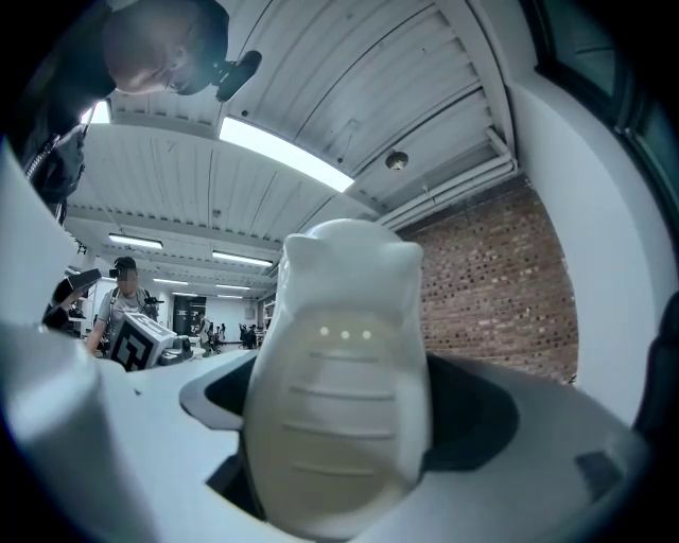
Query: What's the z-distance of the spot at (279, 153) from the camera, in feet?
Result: About 3.3 feet.
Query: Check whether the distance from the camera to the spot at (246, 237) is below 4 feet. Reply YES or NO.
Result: NO.
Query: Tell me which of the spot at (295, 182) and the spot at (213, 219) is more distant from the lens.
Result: The spot at (213, 219).
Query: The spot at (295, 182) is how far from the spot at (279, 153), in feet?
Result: About 2.3 feet.
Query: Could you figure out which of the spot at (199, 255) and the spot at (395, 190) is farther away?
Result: The spot at (199, 255).
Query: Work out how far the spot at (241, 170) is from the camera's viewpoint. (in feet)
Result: About 4.6 feet.
